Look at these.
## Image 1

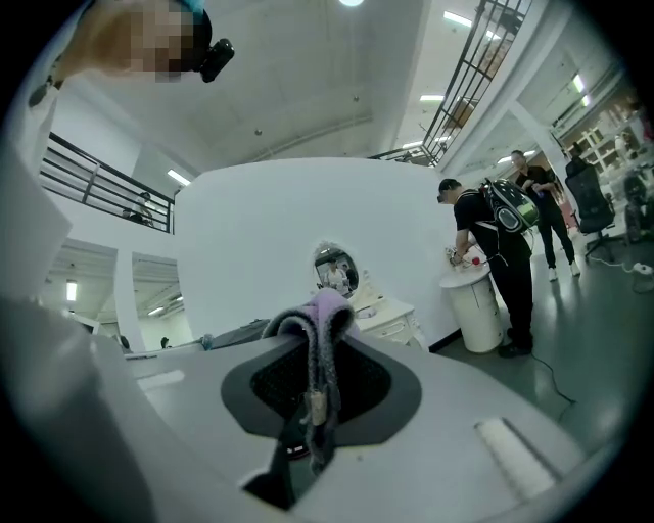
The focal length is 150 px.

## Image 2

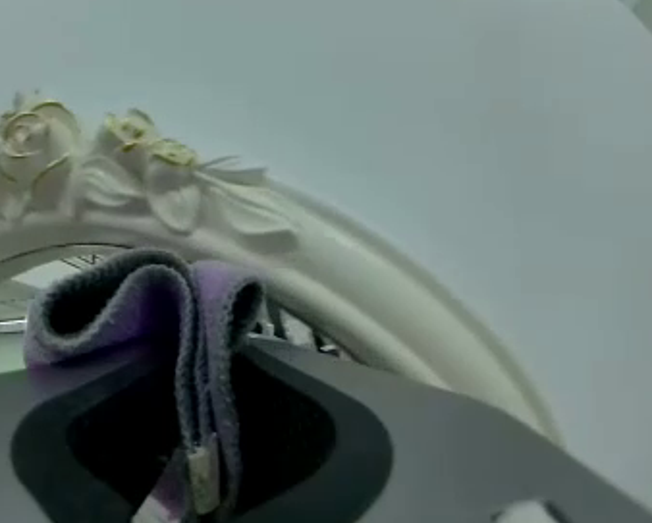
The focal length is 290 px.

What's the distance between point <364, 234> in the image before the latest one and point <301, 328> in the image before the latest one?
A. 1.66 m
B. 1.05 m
A
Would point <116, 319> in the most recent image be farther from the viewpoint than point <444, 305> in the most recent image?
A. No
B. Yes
A
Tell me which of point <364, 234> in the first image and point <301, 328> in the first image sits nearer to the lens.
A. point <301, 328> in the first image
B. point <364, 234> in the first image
A
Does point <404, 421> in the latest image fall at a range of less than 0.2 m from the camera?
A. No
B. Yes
B
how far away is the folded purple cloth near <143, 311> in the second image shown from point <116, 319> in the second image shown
0.01 m
